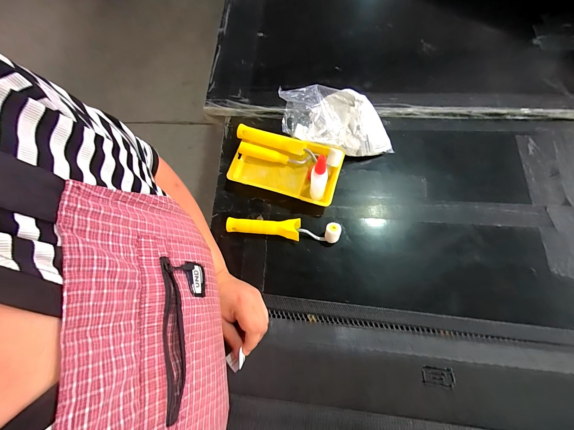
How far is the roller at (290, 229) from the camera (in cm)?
45.6
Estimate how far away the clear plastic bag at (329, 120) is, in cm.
48.9
